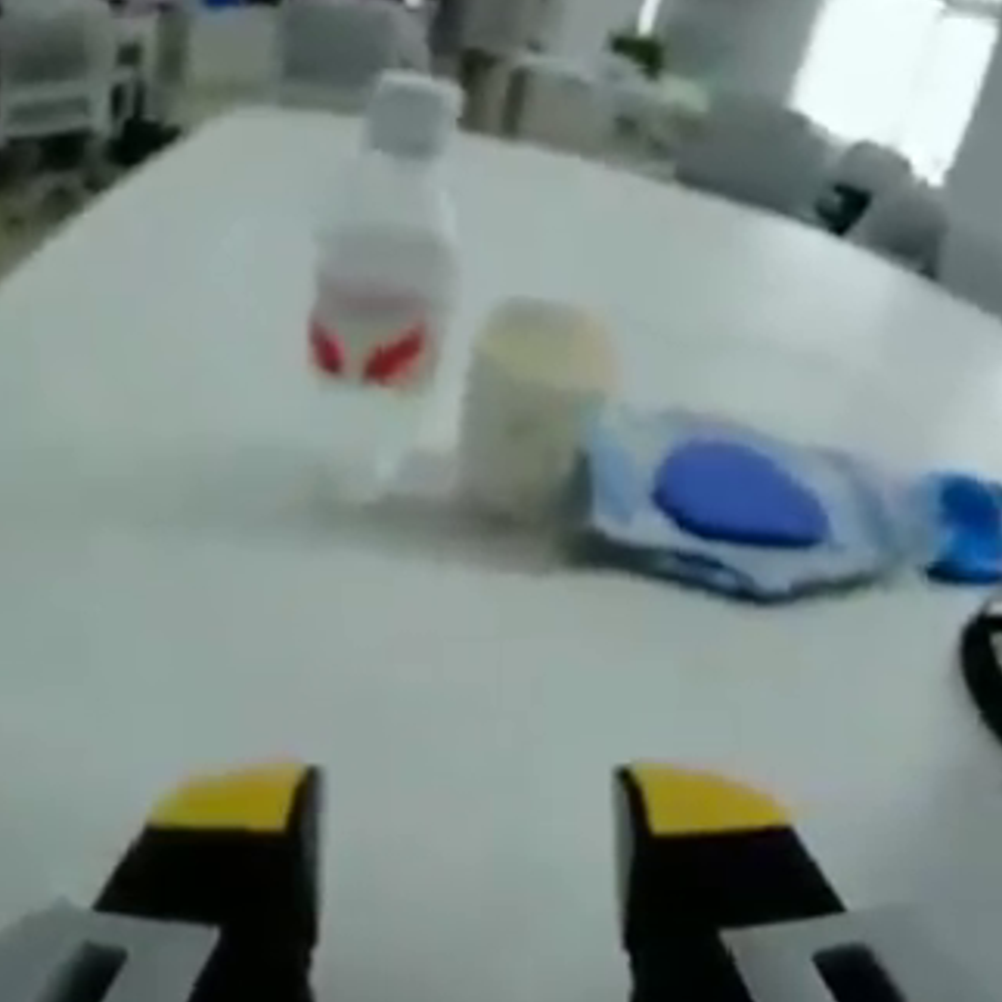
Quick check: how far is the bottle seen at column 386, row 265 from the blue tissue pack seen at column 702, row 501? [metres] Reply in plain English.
~0.195 metres
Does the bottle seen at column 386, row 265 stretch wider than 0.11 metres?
nope
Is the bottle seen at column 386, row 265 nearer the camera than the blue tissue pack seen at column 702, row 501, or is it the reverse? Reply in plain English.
The bottle, it seems.
